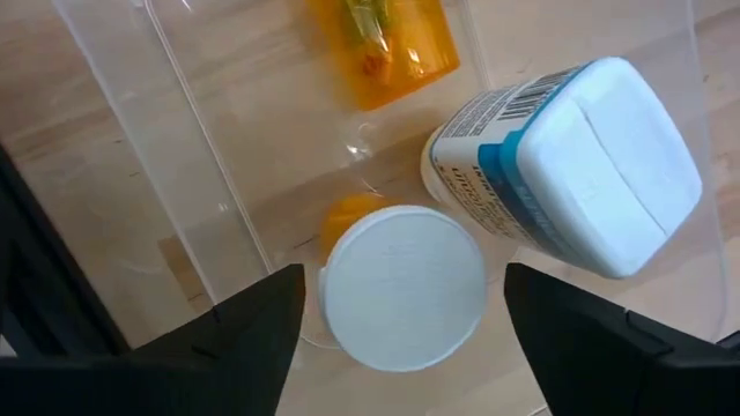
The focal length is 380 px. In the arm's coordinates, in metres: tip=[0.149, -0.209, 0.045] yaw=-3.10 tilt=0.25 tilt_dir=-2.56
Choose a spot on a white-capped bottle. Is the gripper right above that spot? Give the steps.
White-capped bottle: at (402, 283)
Spot straight below the gripper: (407, 276)
Error right in the image ≈ -0.002 m
Error up in the image ≈ -0.001 m
Image right, in the arm's axes = (cos(yaw), sin(yaw)) = (cos(-3.10), sin(-3.10)) = (-0.999, -0.042)
Image up, in the arm's axes = (-sin(yaw), cos(yaw)) = (0.042, -0.999)
Move = error right × image right + error up × image up = -0.002 × (-0.999, -0.042) + (-0.001) × (0.042, -0.999) = (0.002, 0.001) m
Target = tip + move = (0.149, -0.209) + (0.002, 0.001) = (0.151, -0.208) m
Length of the move = √(0.002² + 0.001²) = 0.002 m
Lined up (within 0.02 m)? 0.002 < 0.02, so yes
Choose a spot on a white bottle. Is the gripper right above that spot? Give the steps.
White bottle: at (572, 162)
Spot straight below the gripper: (407, 276)
Error right in the image ≈ 0.033 m
Error up in the image ≈ 0.034 m
Image right, in the arm's axes = (cos(yaw), sin(yaw)) = (cos(-3.10), sin(-3.10)) = (-0.999, -0.042)
Image up, in the arm's axes = (-sin(yaw), cos(yaw)) = (0.042, -0.999)
Move = error right × image right + error up × image up = 0.033 × (-0.999, -0.042) + 0.034 × (0.042, -0.999) = (-0.032, -0.035) m
Target = tip + move = (0.149, -0.209) + (-0.032, -0.035) = (0.117, -0.244) m
Length of the move = √((-0.032)² + (-0.035)²) = 0.047 m
Lined up (within 0.02 m)? 0.047 ≥ 0.02, so no
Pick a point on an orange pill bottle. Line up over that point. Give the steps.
Orange pill bottle: at (387, 42)
Spot straight below the gripper: (407, 276)
Error right in the image ≈ 0.003 m
Error up in the image ≈ 0.071 m
Image right, in the arm's axes = (cos(yaw), sin(yaw)) = (cos(-3.10), sin(-3.10)) = (-0.999, -0.042)
Image up, in the arm's axes = (-sin(yaw), cos(yaw)) = (0.042, -0.999)
Move = error right × image right + error up × image up = 0.003 × (-0.999, -0.042) + 0.071 × (0.042, -0.999) = (0.000, -0.071) m
Target = tip + move = (0.149, -0.209) + (0.000, -0.071) = (0.149, -0.280) m
Length of the move = √(0.000² + (-0.071)²) = 0.071 m
Lined up to begin with (within 0.02 m)? 0.071 ≥ 0.02, so no
